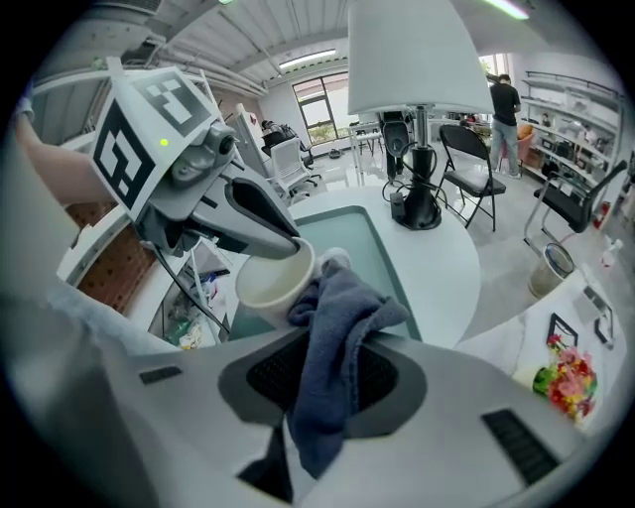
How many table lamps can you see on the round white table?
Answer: Just one
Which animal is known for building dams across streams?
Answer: The beaver
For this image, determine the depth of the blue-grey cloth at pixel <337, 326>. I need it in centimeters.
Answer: It's 8.0 cm away.
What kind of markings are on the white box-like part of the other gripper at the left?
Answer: Black-and-white square marker patterns
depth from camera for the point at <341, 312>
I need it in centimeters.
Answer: I'd say 8.5 cm.
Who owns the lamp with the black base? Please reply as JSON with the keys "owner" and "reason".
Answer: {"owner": null, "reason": "The photo can't show who owns the lamp."}
